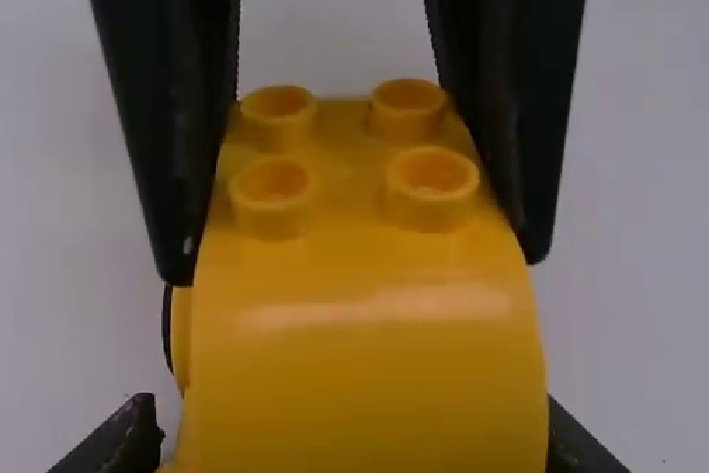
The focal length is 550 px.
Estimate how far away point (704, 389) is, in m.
0.113
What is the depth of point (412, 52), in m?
0.184
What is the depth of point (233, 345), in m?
0.055
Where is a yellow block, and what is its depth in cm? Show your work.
Position in the image: (364, 354)
Endpoints: (188, 308), (530, 290)
Apparent span = sqrt((530 - 188)^2 + (308 - 290)^2) = 342 px
Real span: about 3.6 cm
Distance from the camera = focal length * real span / apparent span = 550 * 3.6 / 342 = 5.8 cm
